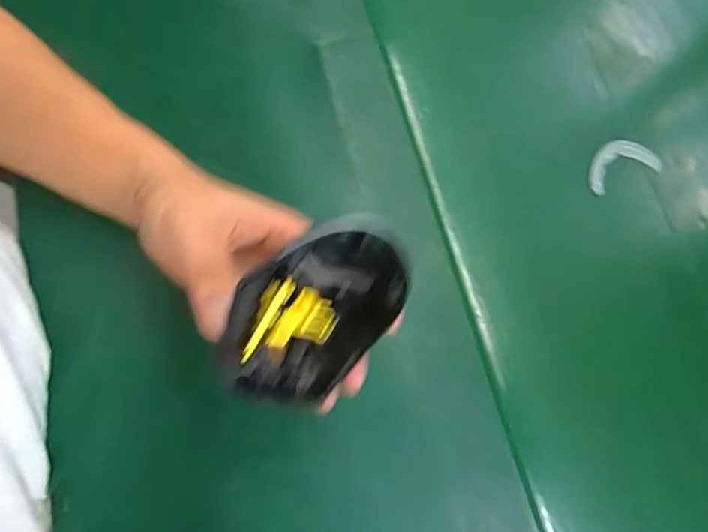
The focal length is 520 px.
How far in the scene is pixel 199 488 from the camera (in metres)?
0.348

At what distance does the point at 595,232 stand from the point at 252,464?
1.890ft

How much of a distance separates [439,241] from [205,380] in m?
0.200

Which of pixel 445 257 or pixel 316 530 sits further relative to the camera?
pixel 445 257

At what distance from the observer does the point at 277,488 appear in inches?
13.67

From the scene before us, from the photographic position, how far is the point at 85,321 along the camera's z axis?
361 millimetres

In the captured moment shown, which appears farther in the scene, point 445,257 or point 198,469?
point 445,257

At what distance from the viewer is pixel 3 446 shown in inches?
11.42

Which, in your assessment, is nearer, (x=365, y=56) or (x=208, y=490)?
(x=208, y=490)

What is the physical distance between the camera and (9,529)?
1.003 feet

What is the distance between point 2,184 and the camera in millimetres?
429

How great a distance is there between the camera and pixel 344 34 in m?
0.421

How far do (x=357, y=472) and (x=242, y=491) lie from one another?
0.253 ft

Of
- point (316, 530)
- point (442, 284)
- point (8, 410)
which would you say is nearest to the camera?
point (8, 410)

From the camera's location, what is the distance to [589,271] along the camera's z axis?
0.737 m

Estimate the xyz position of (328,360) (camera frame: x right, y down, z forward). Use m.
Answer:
(-0.014, 0.050, 0.277)

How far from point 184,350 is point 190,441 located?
62 millimetres

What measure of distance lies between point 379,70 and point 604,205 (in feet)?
1.439

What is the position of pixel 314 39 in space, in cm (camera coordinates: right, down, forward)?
(-3.3, -18.9, 42.2)

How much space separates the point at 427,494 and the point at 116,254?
0.265 meters

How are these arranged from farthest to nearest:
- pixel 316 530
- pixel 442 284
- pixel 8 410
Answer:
pixel 442 284 > pixel 316 530 > pixel 8 410

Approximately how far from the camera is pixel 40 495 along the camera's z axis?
0.325m

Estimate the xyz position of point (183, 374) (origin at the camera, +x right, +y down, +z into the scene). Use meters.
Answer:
(-0.119, 0.075, 0.358)
